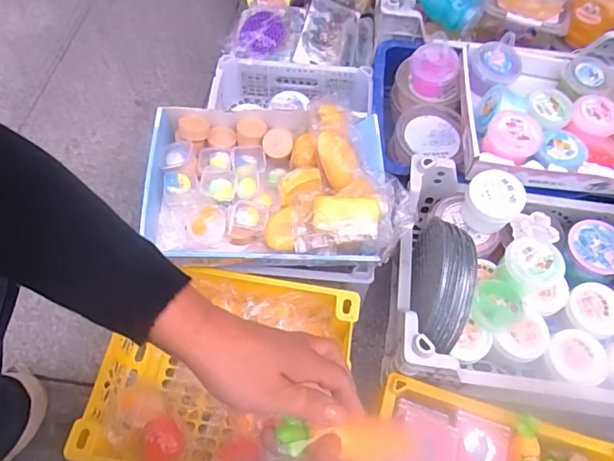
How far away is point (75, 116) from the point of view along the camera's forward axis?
86.5 centimetres

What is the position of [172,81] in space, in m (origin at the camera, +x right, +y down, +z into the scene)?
(-0.255, -0.283, 0.913)

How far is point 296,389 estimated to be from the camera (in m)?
0.32

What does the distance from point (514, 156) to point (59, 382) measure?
663 mm

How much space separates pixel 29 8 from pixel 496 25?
36.62 inches

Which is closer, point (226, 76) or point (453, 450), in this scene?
point (453, 450)

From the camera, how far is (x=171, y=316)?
292 mm

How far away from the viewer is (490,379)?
56.9cm

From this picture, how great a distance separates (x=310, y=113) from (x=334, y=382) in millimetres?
411

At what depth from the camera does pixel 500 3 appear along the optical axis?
2.625ft

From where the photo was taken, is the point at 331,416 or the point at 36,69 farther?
the point at 36,69

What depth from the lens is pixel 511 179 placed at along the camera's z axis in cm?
62.0

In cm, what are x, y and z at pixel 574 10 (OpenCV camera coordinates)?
(43.7, -36.0, 78.5)

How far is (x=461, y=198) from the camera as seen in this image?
2.212 feet

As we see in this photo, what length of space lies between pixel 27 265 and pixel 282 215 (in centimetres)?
34.7

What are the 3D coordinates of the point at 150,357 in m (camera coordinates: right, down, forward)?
(-0.207, 0.168, 0.634)

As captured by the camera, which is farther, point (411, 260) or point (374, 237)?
point (411, 260)

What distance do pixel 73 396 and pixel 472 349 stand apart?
51.3 centimetres

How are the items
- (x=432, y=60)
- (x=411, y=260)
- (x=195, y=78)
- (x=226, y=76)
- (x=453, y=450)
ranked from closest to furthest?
(x=453, y=450), (x=411, y=260), (x=432, y=60), (x=226, y=76), (x=195, y=78)

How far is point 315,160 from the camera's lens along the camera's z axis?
0.67 m

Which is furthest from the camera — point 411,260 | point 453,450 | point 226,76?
point 226,76

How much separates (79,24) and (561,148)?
0.92 metres

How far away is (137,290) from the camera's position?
32.4cm
